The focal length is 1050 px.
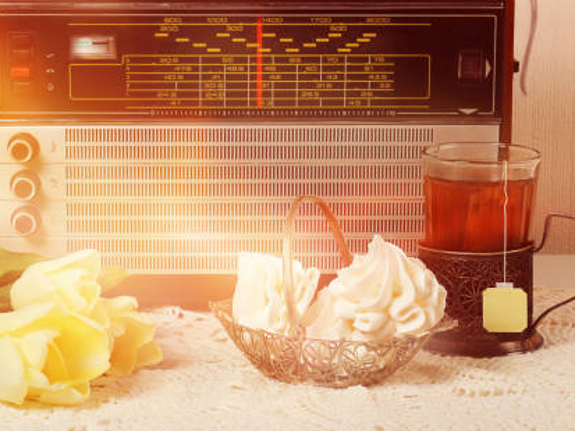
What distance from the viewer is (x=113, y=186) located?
3.37ft

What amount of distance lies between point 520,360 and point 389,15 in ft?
1.14

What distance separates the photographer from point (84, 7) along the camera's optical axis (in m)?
1.00

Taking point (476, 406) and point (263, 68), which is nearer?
point (476, 406)

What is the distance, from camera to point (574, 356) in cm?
93

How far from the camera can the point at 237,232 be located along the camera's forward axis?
1042 mm

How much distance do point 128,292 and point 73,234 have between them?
0.12 m

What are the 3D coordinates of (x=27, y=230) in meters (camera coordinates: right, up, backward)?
(-0.25, -0.01, -1.02)

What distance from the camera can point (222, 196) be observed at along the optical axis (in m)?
1.04

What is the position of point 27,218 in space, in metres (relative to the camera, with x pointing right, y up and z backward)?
(-0.25, 0.00, -1.02)

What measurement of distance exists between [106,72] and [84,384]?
35 centimetres

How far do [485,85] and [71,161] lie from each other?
410mm

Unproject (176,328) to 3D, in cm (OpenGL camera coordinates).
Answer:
(-11, -11, -102)

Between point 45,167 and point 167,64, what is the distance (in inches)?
6.2

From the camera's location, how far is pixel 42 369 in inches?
30.2

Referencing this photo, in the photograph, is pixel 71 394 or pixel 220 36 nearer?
pixel 71 394

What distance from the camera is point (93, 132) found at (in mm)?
1017

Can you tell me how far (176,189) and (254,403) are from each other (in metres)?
0.31

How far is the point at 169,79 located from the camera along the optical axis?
1.01m

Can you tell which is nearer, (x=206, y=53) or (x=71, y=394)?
(x=71, y=394)

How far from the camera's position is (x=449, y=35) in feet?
3.35
